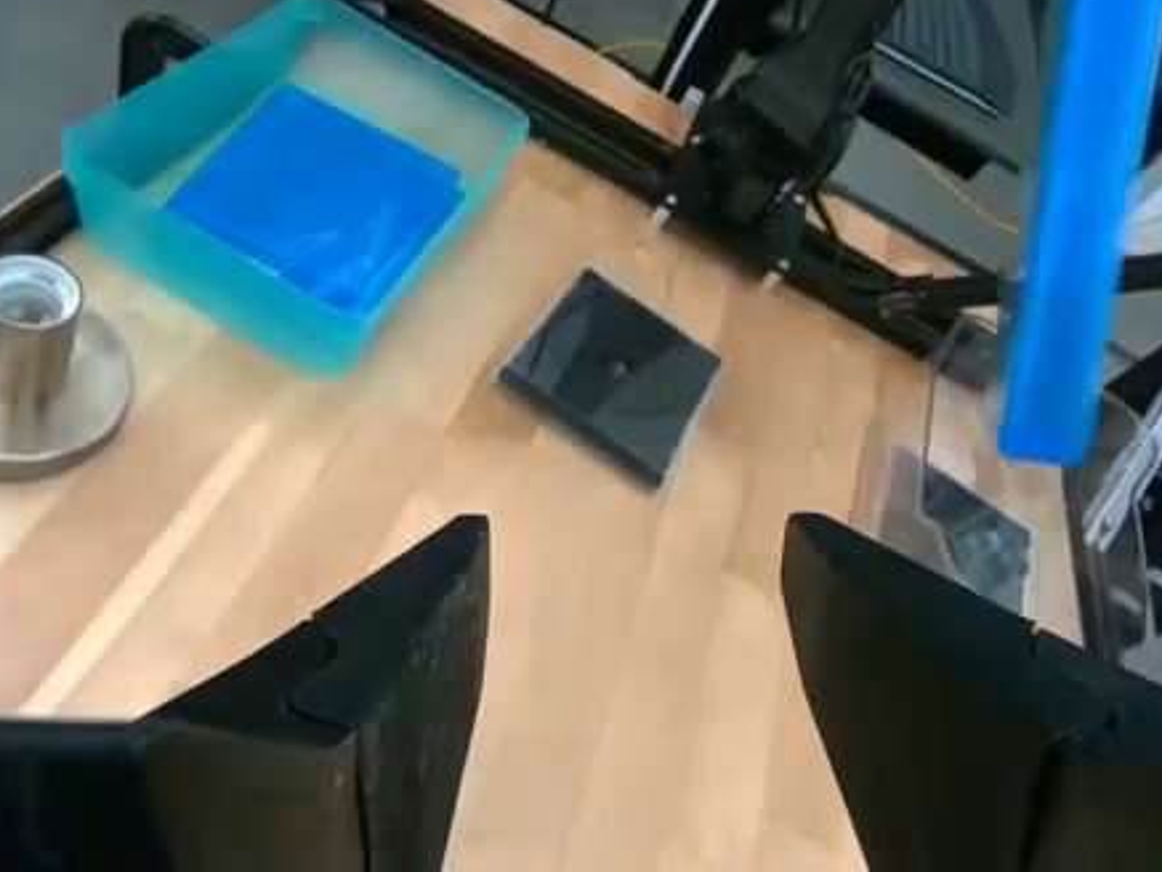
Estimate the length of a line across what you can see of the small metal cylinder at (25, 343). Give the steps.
True size ≈ 6.9 cm
Endpoints: (23, 408), (29, 257)
Apparent size = sqrt((29 - 23)^2 + (408 - 257)^2) = 151 px
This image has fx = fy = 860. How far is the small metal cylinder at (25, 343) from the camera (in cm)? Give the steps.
Distance from the camera = focal length * true size / apparent size = 860 * 6.9 / 151 = 39.3 cm
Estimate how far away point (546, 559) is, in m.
0.483
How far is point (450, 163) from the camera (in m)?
0.626
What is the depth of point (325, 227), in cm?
53.9
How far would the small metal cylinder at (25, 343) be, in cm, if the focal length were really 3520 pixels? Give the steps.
Distance from the camera = focal length * true size / apparent size = 3520 * 6.9 / 151 = 160.8 cm
